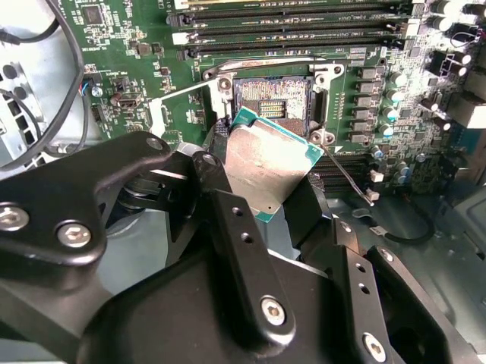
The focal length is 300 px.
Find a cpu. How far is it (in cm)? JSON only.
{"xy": [269, 171], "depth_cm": 14.5}
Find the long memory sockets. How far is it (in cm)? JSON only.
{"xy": [303, 11], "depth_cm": 19.6}
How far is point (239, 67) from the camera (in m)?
0.216
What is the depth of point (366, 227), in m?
0.259
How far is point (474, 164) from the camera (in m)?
0.238
